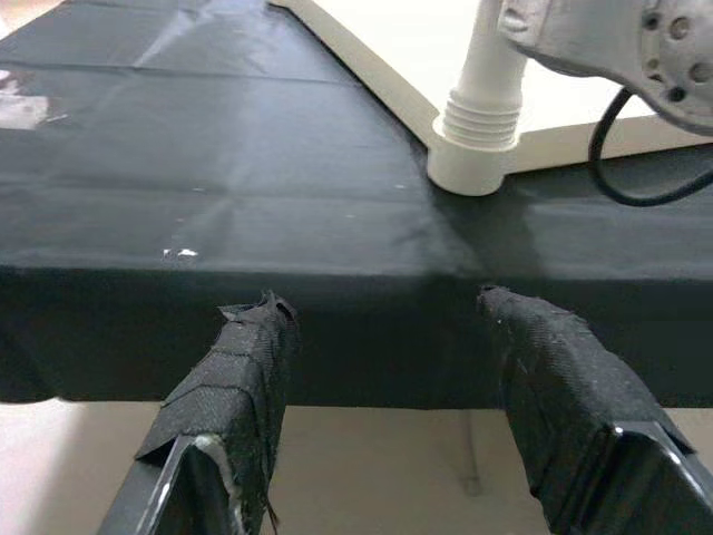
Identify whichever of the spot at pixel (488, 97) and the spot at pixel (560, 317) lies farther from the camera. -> The spot at pixel (488, 97)
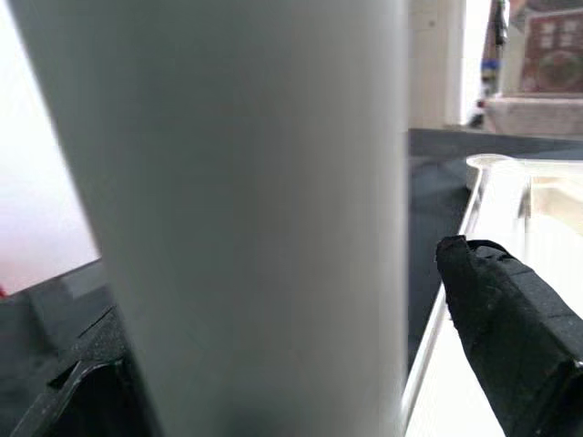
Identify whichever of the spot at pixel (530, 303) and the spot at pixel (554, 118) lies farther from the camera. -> The spot at pixel (554, 118)
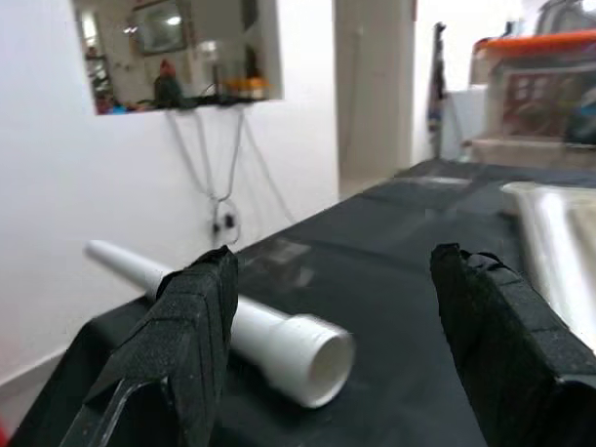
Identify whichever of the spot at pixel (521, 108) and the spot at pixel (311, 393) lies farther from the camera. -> The spot at pixel (521, 108)
